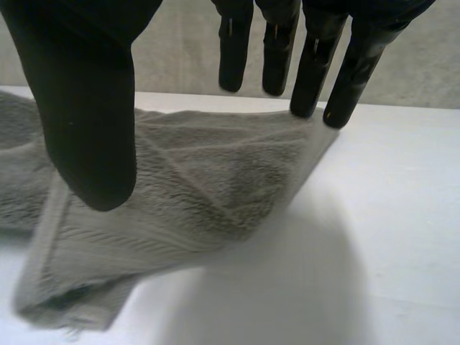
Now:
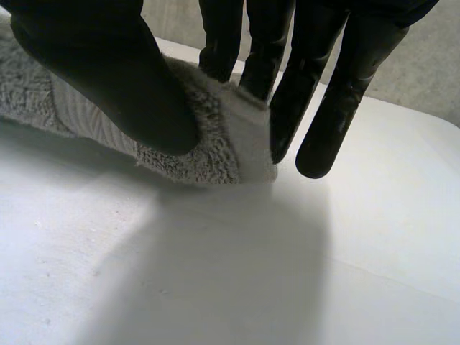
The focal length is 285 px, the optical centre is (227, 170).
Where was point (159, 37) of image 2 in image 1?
[177, 93]
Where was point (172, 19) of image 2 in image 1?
[188, 73]
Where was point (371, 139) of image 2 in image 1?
[433, 152]
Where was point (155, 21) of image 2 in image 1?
[172, 78]
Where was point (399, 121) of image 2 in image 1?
[443, 125]
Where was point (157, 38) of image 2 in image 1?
[176, 94]
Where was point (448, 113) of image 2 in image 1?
out of view
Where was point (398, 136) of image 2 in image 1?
[454, 141]
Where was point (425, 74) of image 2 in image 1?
[450, 72]
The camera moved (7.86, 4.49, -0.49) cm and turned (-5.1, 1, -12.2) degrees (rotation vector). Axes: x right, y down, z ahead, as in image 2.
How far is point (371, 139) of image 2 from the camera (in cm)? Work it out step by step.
Same point in image 1: (433, 152)
Lens distortion: small
Without the rotation = (433, 152) rotated by (5.1, -1, 12.2) degrees = (428, 170)
Disparity in x = 428 − 371 = 57 px
Pixels from centre = 428 − 227 = 201 px
Depth = (focal length × move right − pixels from centre × move ahead) ÷ disparity = (285 × 7.86 − 201 × (-0.49)) ÷ 57 = (2240.1 − (-98.49)) ÷ 57 = 2338.59 ÷ 57 = 41.0 cm
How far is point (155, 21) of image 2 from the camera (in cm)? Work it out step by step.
Same point in image 1: (172, 78)
Lens distortion: small
Without the rotation = (172, 78) rotated by (5.1, -1, 12.2) degrees = (189, 38)
Disparity in x = 189 − 155 = 34 px
Pixels from centre = 189 − 227 = -38 px
Depth = (focal length × move right − pixels from centre × move ahead) ÷ disparity = (285 × 7.86 − (-38) × (-0.49)) ÷ 34 = (2240.1 − 18.62) ÷ 34 = 2221.48 ÷ 34 = 65.3 cm
